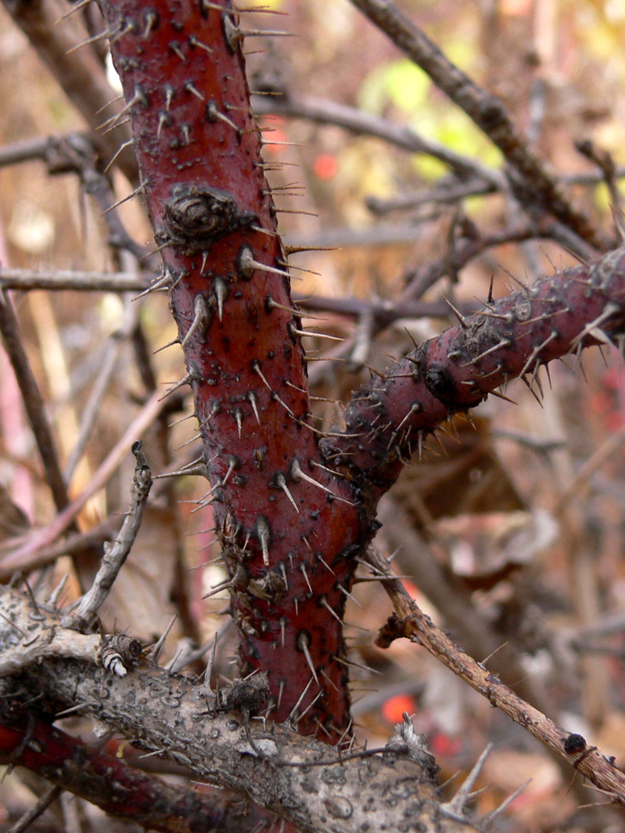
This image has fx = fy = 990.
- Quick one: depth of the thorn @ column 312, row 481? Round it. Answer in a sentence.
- The thorn @ column 312, row 481 lies at roughly 0.13 meters from the camera.
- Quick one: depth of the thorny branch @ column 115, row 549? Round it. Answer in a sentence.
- The thorny branch @ column 115, row 549 lies at roughly 0.14 meters from the camera.
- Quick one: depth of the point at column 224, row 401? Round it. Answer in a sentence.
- The point at column 224, row 401 lies at roughly 0.13 meters from the camera.
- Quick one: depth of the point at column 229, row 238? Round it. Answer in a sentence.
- The point at column 229, row 238 lies at roughly 0.12 meters from the camera.
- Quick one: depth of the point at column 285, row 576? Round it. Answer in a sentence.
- The point at column 285, row 576 lies at roughly 0.13 meters from the camera.
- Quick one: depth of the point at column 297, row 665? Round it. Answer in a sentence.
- The point at column 297, row 665 lies at roughly 0.14 meters from the camera.
